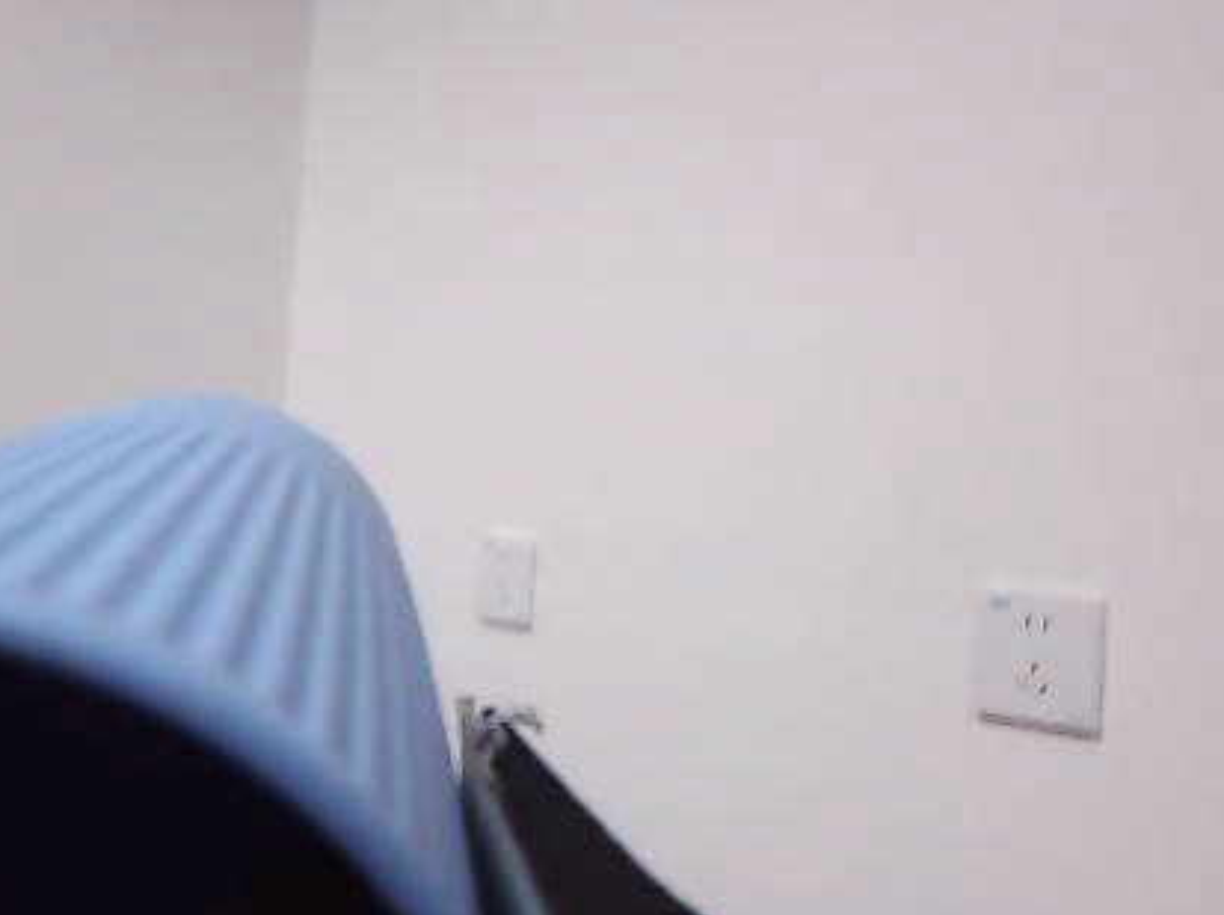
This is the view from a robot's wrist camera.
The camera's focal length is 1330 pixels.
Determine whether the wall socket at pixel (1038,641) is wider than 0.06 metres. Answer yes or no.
yes
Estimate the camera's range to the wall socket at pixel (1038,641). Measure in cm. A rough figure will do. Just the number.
93
